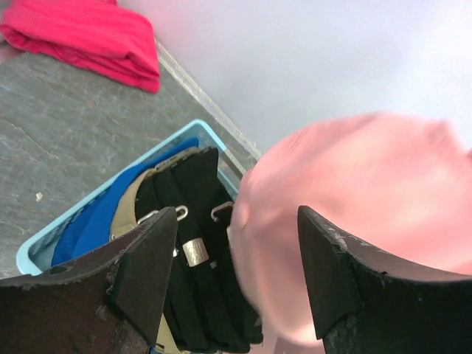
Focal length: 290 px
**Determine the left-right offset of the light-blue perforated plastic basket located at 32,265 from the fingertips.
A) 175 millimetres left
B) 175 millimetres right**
A) 175 millimetres left

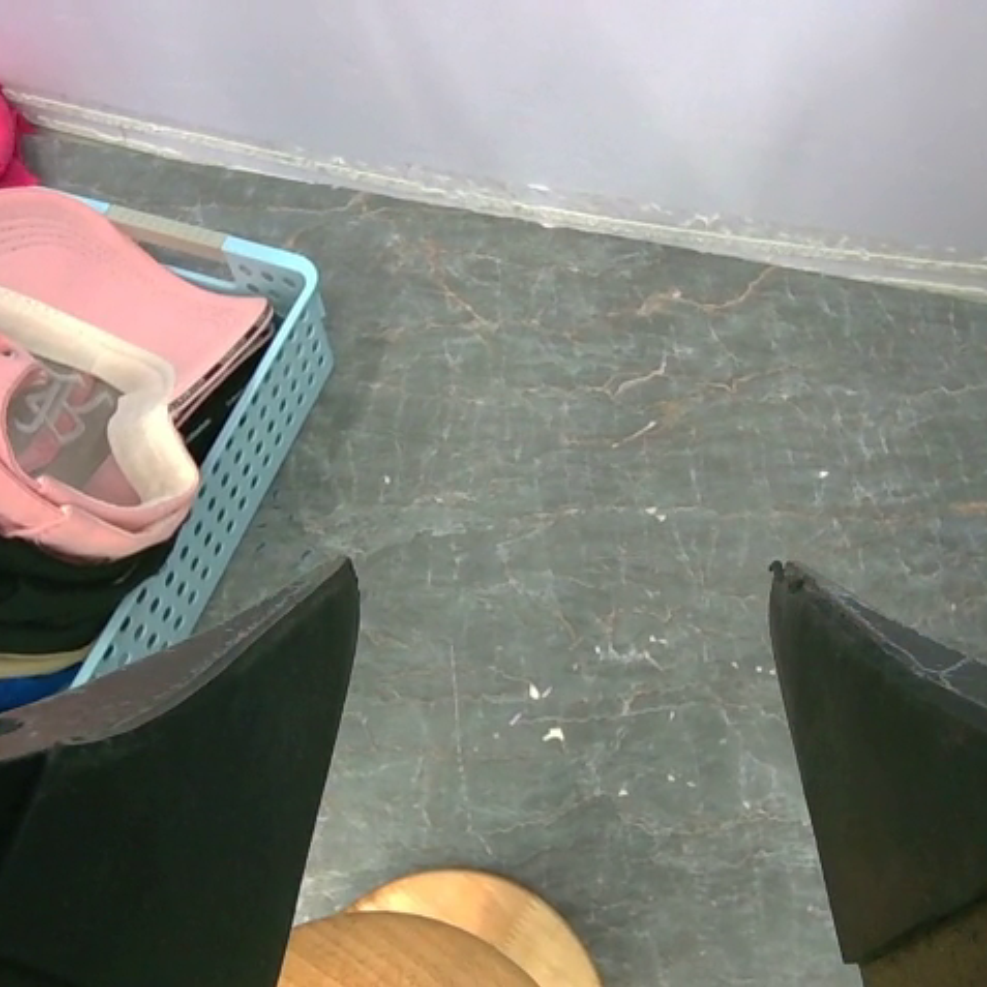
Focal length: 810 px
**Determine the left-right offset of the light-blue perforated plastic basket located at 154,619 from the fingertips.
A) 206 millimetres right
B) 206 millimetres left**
B) 206 millimetres left

